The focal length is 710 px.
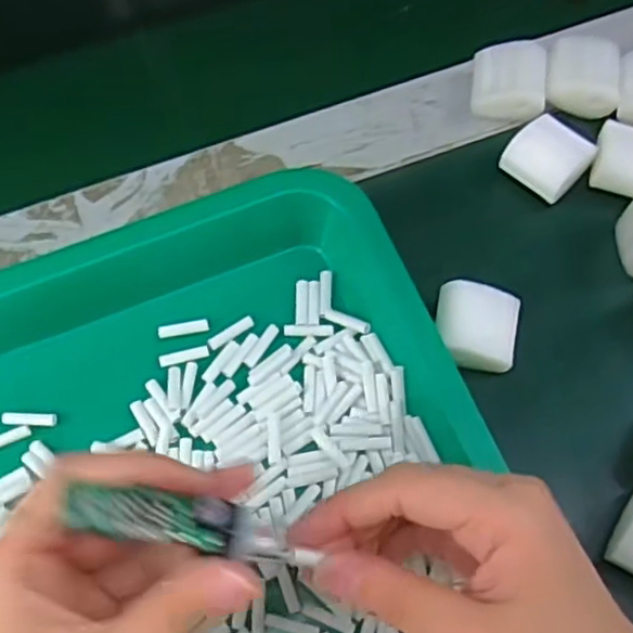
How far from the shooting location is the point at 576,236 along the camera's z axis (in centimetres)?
36.1

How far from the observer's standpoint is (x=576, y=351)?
342 millimetres

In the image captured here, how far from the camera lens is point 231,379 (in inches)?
12.60

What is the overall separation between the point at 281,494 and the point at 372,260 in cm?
10.9

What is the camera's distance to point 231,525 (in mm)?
189

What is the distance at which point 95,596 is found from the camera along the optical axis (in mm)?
215

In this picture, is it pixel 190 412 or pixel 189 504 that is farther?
pixel 190 412

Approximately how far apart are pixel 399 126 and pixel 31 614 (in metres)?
0.291

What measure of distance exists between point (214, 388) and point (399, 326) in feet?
0.284

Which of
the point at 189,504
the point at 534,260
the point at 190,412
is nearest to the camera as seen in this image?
the point at 189,504

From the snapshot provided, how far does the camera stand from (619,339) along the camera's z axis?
338mm

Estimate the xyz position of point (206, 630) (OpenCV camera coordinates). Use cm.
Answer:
(-4.4, 12.5, 27.1)

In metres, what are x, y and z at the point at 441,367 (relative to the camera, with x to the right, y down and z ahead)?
(0.052, 0.022, 0.296)

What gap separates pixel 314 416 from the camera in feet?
1.011

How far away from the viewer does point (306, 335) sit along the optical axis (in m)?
0.329

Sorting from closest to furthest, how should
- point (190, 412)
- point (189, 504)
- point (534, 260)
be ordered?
point (189, 504) < point (190, 412) < point (534, 260)

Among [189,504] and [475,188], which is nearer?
[189,504]

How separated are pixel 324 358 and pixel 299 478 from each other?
56mm

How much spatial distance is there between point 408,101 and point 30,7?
0.900 meters

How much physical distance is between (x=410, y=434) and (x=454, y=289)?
69 millimetres

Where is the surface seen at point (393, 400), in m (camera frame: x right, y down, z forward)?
(0.034, 0.037, 0.305)

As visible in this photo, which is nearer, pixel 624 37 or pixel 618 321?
pixel 618 321

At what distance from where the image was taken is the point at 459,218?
14.64 inches
